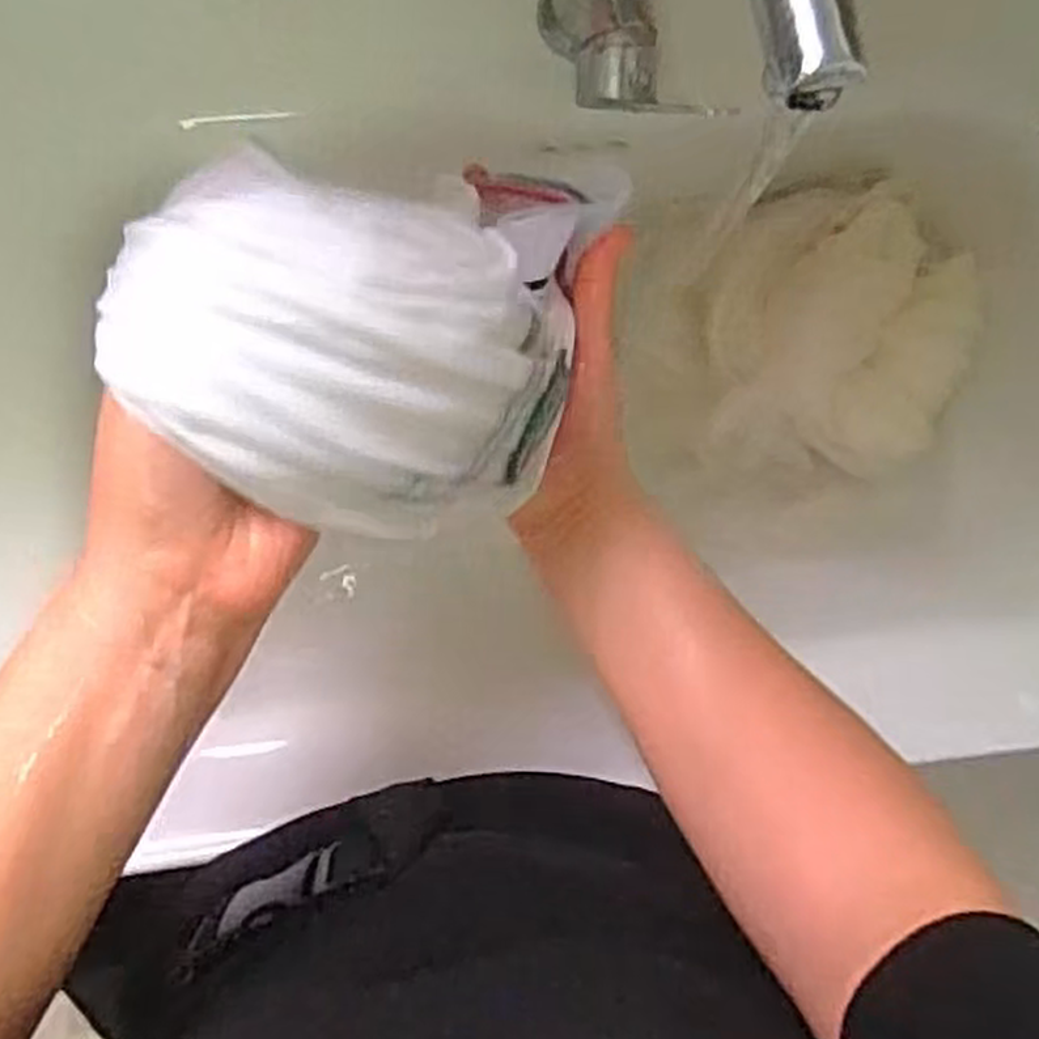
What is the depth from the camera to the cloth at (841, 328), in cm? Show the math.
Edge pixels: (850, 185), (850, 477)
Physical size parallel to the image plane ≈ 17.3 cm
Apparent size = 477 - 185 = 292 px
Focal length ≈ 1000 px
Depth = focal length · physical size / apparent size = 1000 · 17.3 / 292 = 59.2 cm
